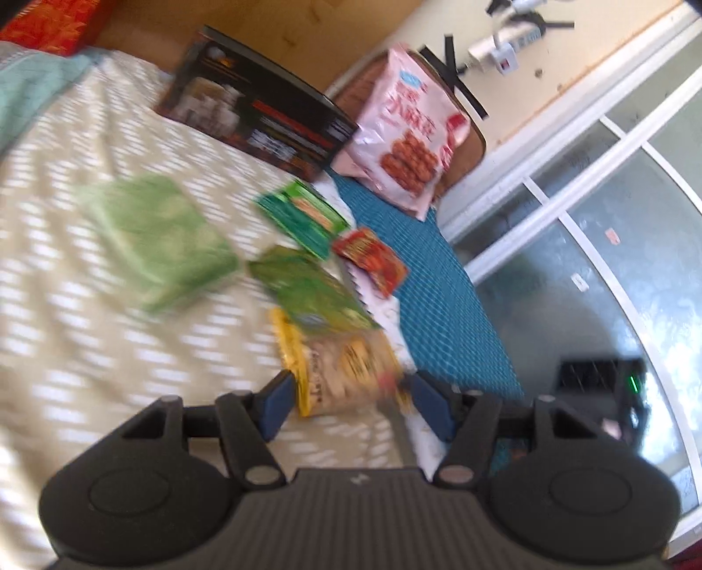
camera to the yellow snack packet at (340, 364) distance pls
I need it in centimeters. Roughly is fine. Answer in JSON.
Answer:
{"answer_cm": 15}
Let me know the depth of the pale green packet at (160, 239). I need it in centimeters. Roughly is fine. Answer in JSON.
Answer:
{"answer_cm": 13}
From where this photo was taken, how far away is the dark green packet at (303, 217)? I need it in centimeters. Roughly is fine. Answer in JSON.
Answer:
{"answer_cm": 24}
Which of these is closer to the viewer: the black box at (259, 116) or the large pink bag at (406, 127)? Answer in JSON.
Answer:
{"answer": "black box"}
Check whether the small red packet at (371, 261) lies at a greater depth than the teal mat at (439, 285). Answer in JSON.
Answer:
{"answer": false}
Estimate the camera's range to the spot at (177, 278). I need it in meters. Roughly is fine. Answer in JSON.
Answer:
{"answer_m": 0.12}
